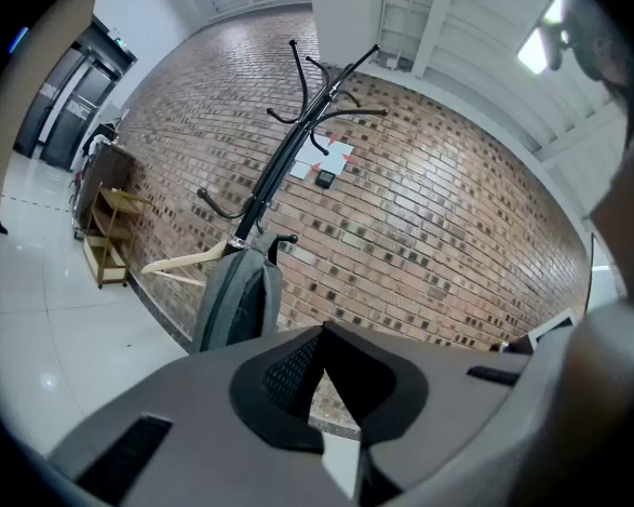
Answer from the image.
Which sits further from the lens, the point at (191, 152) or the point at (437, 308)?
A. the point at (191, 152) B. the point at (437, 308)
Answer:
A.
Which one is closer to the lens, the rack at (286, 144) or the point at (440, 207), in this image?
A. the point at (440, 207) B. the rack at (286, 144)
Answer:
B.
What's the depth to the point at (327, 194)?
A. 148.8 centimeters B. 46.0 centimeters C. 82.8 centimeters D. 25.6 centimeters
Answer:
C.
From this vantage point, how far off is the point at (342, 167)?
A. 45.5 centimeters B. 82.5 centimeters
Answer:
B.
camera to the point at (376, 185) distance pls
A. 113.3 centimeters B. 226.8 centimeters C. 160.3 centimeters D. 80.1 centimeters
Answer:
D.
